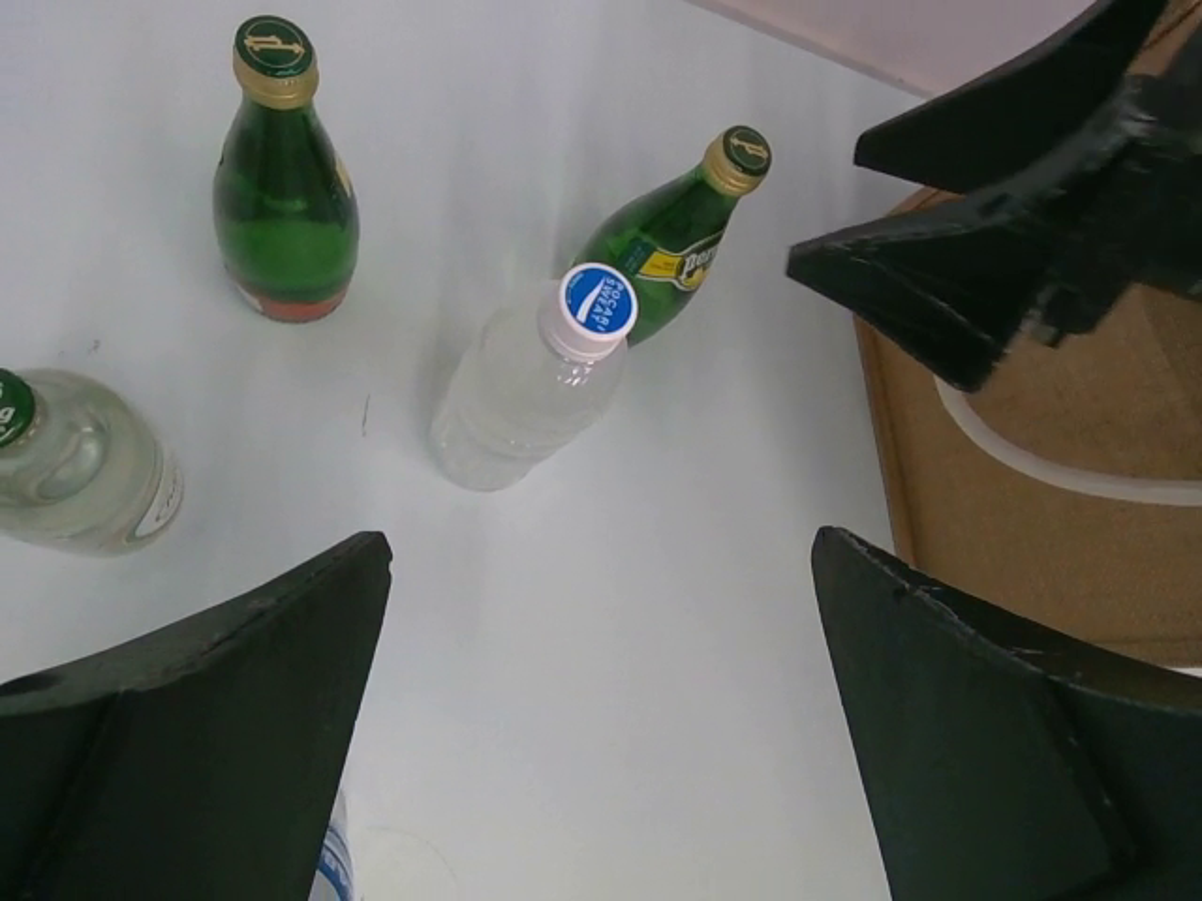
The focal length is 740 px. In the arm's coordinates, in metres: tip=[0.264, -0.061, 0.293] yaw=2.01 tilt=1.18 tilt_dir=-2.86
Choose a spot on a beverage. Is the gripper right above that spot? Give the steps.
Beverage: at (536, 380)
Going straight down, the gripper lands at: (426, 615)
Gap right in the image: about 0.017 m
Gap up in the image: about 0.080 m
Image right, in the arm's axes = (cos(yaw), sin(yaw)) = (cos(2.01), sin(2.01)) = (-0.425, 0.905)
Image up, in the arm's axes = (-sin(yaw), cos(yaw)) = (-0.905, -0.425)
Move = gap right * image right + gap up * image up = 0.017 * (-0.425, 0.905) + 0.080 * (-0.905, -0.425) = (-0.080, -0.019) m
New position = tip + move = (0.264, -0.061) + (-0.080, -0.019) = (0.184, -0.080) m
Length of the move = sqrt((-0.080)^2 + (-0.019)^2) = 0.082 m
Lined up (within 0.02 m)? 0.082 >= 0.02, so no
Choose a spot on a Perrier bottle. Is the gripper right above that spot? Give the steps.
Perrier bottle: at (286, 214)
Going straight down, the gripper lands at: (426, 615)
Gap right in the image: about -0.084 m
Gap up in the image: about 0.163 m
Image right, in the arm's axes = (cos(yaw), sin(yaw)) = (cos(2.01), sin(2.01)) = (-0.425, 0.905)
Image up, in the arm's axes = (-sin(yaw), cos(yaw)) = (-0.905, -0.425)
Move = gap right * image right + gap up * image up = -0.084 * (-0.425, 0.905) + 0.163 * (-0.905, -0.425) = (-0.112, -0.145) m
New position = tip + move = (0.264, -0.061) + (-0.112, -0.145) = (0.152, -0.206) m
Length of the move = sqrt((-0.112)^2 + (-0.145)^2) = 0.183 m
Lined up (within 0.02 m)? 0.183 >= 0.02, so no
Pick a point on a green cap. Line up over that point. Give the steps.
Green cap: at (19, 404)
Going straight down, the gripper lands at: (426, 615)
Gap right in the image: about -0.144 m
Gap up in the image: about 0.051 m
Image right, in the arm's axes = (cos(yaw), sin(yaw)) = (cos(2.01), sin(2.01)) = (-0.425, 0.905)
Image up, in the arm's axes = (-sin(yaw), cos(yaw)) = (-0.905, -0.425)
Move = gap right * image right + gap up * image up = -0.144 * (-0.425, 0.905) + 0.051 * (-0.905, -0.425) = (0.015, -0.152) m
New position = tip + move = (0.264, -0.061) + (0.015, -0.152) = (0.279, -0.213) m
Length of the move = sqrt(0.015^2 + (-0.152)^2) = 0.153 m
Already lined up (within 0.02 m)? 0.153 >= 0.02, so no
